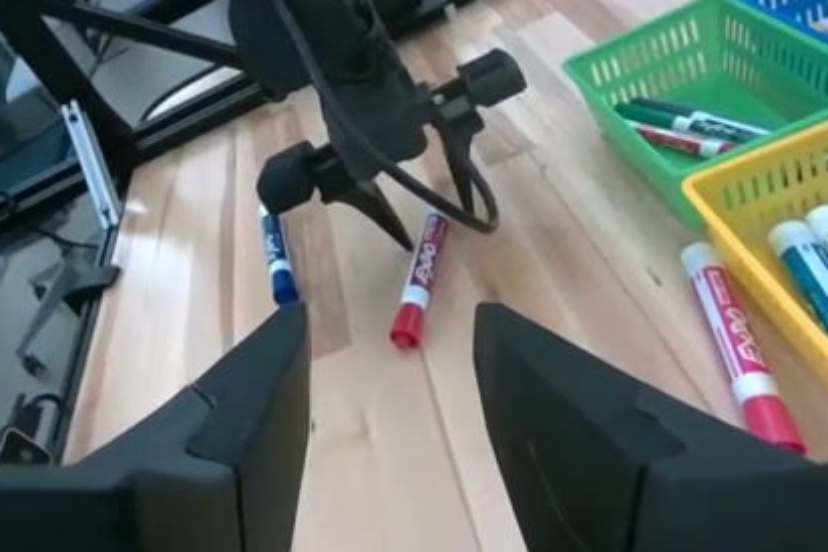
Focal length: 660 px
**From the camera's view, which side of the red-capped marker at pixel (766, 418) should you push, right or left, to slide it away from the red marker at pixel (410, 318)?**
Left

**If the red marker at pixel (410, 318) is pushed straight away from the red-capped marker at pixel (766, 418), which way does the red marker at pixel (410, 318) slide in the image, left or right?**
Left

